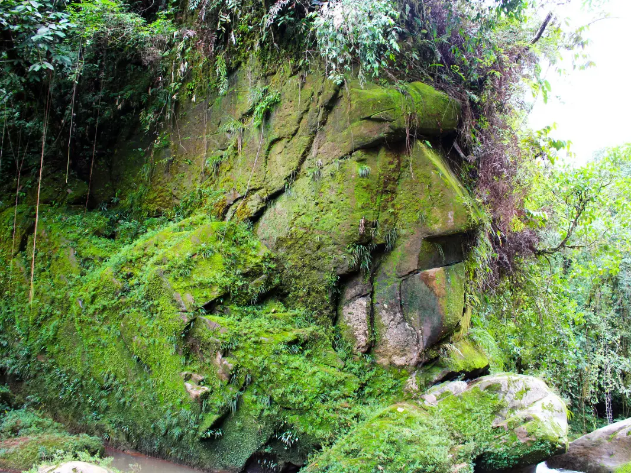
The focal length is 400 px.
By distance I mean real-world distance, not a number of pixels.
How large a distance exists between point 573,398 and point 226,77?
12212 mm

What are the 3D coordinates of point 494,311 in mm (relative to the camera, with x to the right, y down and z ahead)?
(3398, 1418, 7592)

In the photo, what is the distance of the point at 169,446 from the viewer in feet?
16.0

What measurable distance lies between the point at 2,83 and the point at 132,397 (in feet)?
18.7

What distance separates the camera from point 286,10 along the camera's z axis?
6.44m

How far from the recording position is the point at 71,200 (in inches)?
296

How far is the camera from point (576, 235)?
8.65m

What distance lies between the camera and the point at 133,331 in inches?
214

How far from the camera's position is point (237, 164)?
6893mm

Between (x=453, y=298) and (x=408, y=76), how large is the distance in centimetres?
345

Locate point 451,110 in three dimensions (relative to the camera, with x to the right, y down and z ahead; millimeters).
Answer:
(2076, -1918, 6111)

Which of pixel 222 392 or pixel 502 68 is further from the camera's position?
pixel 502 68

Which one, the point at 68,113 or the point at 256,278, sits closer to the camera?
the point at 256,278

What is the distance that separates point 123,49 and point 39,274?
4.69 metres

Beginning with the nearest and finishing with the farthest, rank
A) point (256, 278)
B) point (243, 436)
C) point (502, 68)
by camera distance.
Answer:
point (243, 436) → point (256, 278) → point (502, 68)

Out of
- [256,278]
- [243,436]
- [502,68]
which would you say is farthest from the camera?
[502,68]

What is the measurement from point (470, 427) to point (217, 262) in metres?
3.81

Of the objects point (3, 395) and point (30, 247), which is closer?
point (3, 395)

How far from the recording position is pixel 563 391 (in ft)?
34.4

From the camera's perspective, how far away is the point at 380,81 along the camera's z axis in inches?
236

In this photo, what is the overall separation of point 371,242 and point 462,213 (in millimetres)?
1291

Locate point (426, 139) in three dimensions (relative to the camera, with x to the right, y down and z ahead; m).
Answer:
(1.66, -1.46, 6.01)

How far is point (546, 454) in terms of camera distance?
14.1 ft
